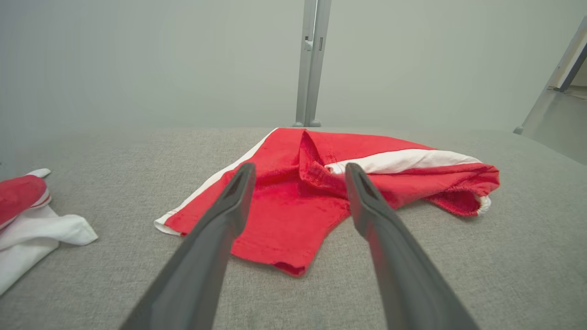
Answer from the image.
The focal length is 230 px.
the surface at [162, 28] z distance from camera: 55 cm
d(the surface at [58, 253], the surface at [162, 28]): 57 cm
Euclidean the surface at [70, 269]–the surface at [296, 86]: 64 cm
